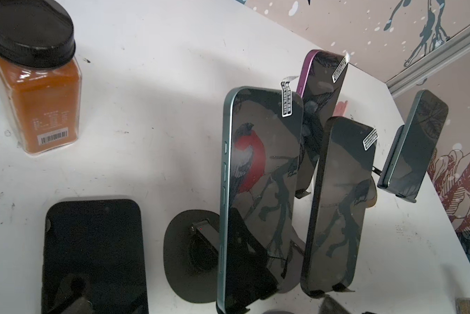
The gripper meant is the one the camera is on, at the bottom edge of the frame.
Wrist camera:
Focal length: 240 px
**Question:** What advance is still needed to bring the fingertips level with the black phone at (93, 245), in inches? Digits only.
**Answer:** 3.2

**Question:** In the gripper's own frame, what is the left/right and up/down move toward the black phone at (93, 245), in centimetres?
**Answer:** left by 8.4 and down by 4.3

